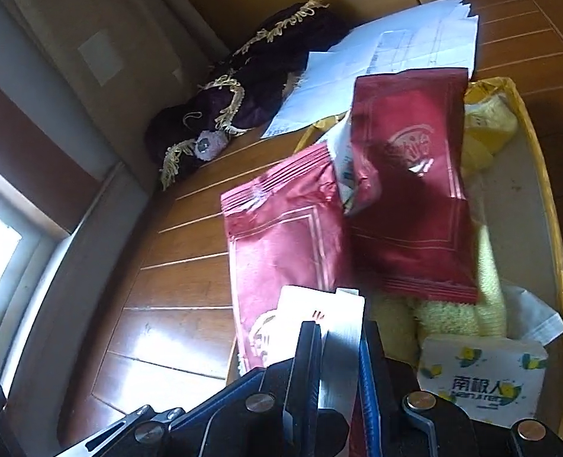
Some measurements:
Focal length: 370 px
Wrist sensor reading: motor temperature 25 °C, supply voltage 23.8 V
How far back from the lens is the yellow-rimmed basket near (555, 248)? Roughly 0.144 m.
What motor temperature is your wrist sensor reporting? My wrist sensor reports a motor temperature of 25 °C.
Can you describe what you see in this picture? Your black gripper holds something white over a yellow-edged container of dark red packets, a yellowish cloth and a white item with Chinese characters, with papers and a dark trimmed cloth behind it on a brown surface.
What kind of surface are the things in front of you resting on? They are resting on a brown, glossy surface with lines across it that looks like wood planks or tiles.
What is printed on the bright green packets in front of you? The packets are dark red rather than green, and they have a pale emblem and thin outlines printed on them.
what is distance of the point near (479, 379) to the camera Approximately 0.118 m.
